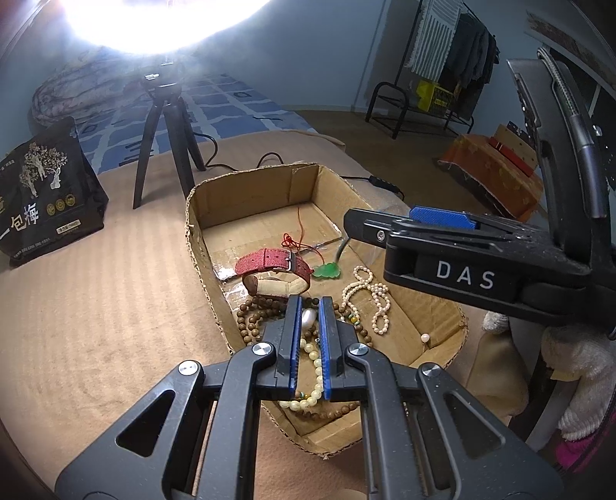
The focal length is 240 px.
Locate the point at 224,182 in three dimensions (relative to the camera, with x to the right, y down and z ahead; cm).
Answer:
(-9.1, -6.5, 24.2)

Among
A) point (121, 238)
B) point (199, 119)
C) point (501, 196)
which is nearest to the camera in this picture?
point (121, 238)

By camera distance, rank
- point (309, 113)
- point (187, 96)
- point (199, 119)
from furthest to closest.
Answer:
point (309, 113), point (187, 96), point (199, 119)

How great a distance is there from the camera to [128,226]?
0.247 meters

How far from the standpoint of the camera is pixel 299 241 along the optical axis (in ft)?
0.881

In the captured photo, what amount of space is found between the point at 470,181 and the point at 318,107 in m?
1.283

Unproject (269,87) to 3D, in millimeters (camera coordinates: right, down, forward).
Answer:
(-274, -1083, 1385)

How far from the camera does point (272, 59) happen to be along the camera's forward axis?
4.016ft

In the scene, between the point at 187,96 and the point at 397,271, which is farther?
the point at 187,96

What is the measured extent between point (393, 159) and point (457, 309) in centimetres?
131.5

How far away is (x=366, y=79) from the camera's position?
1.657m

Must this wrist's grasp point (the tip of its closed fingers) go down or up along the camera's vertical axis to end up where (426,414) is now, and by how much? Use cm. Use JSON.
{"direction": "down", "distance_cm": 1.7}

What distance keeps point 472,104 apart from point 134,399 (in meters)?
2.735

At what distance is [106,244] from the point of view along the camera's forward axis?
220mm

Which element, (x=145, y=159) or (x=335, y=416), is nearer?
(x=335, y=416)

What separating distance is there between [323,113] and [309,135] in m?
1.398

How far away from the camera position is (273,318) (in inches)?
8.08

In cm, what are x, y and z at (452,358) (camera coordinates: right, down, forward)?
(10.8, 8.7, 13.8)

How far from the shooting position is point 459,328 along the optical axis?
0.170 metres

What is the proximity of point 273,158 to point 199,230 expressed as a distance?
0.710 ft

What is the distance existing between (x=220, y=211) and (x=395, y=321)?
0.225 m

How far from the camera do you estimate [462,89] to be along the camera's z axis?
1496mm

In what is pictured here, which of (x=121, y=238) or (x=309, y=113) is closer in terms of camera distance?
(x=121, y=238)

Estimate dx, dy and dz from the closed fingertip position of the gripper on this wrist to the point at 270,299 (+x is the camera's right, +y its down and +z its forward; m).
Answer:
(-0.034, 0.018, 0.080)

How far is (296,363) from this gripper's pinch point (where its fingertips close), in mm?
56

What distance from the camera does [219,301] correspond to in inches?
6.85

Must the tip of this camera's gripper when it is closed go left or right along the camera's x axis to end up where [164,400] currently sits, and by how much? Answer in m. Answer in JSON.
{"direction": "left", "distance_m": 0.044}
